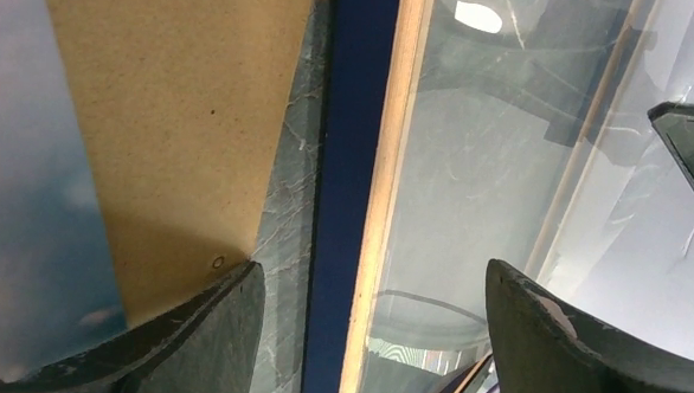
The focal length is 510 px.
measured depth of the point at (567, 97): 35.8 cm
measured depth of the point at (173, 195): 11.6 cm
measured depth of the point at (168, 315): 10.2 cm
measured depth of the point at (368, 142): 14.5 cm
